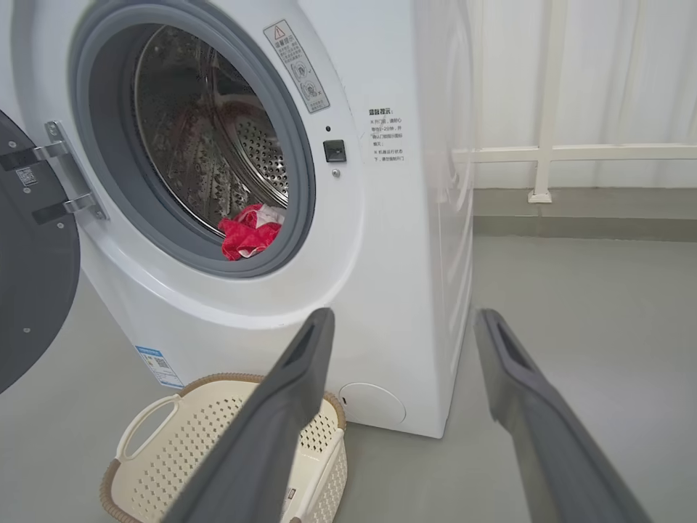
Q1. What's the z-distance of the spot at pixel (595, 409) from the camera, in cm? Answer in JSON.
A1. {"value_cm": 52.4}

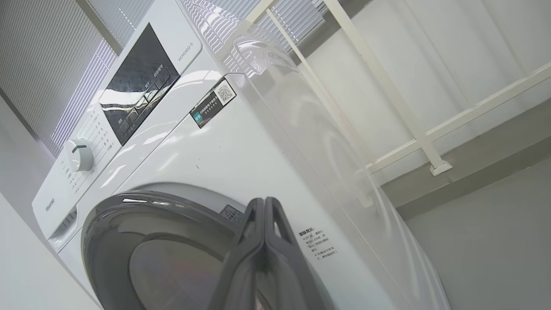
Q2. What's the z-distance of the door at pixel (159, 267) from the camera, in cm? Answer in JSON.
A2. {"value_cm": 40.4}

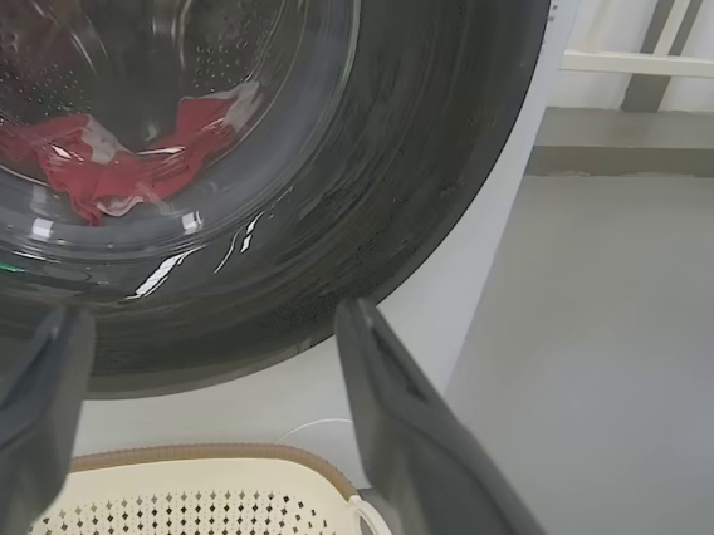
Q3. What's the z-distance of the spot at pixel (463, 309) from the camera, in cm? Answer in JSON.
A3. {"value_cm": 47.2}

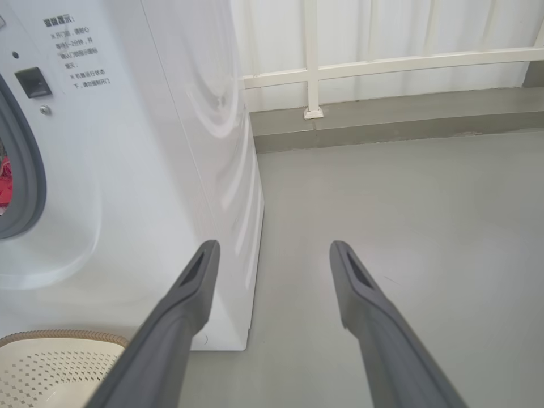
Q4. What's the z-distance of the spot at pixel (281, 386) from the camera, in cm? Answer in JSON.
A4. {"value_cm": 41.6}

